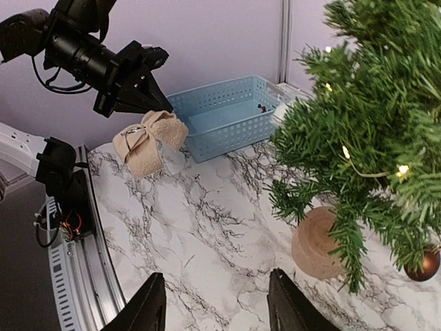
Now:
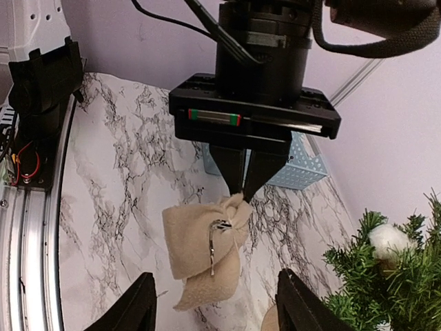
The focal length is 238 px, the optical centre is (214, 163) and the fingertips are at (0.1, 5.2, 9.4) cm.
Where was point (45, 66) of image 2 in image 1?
[50, 155]
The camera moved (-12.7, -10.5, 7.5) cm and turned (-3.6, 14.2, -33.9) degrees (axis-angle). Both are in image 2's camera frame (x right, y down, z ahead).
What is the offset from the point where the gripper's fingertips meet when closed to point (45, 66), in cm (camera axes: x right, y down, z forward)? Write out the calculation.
Match in image 1: (50, 155)
Lens distortion: too large to triangulate
Estimated depth ≈ 18.6 cm
Right of the camera ≈ -17.3 cm
Down from the camera ≈ -9.9 cm
Offset = (right, down, depth) − fingertips = (-17.3, -9.9, 18.6) − (0.1, 5.2, 9.4) = (-17.4, -15.1, 9.2) cm
If I closed now, would that point be between the fingertips? no
